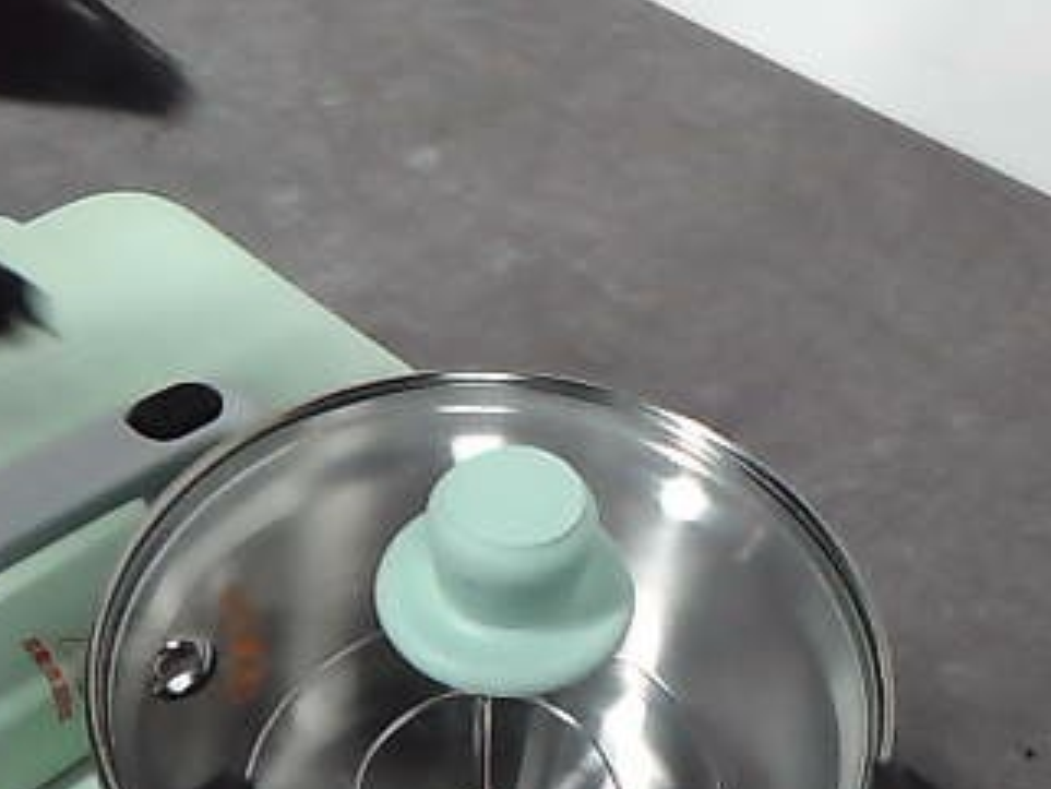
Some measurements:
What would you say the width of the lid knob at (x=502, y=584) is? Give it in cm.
4.5
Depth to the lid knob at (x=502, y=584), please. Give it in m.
0.260
